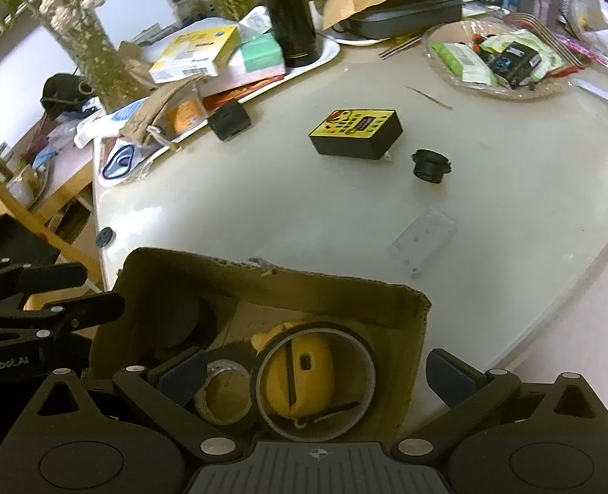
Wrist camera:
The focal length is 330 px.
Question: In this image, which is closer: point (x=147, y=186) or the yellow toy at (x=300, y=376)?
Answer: the yellow toy at (x=300, y=376)

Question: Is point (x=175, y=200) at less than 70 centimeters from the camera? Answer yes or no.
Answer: yes

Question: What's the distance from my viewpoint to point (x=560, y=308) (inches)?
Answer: 9 inches

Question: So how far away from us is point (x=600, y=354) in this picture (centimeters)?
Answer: 20 centimeters

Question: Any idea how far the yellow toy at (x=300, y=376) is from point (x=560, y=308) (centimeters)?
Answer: 23 centimeters

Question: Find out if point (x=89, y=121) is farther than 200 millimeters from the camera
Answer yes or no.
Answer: yes

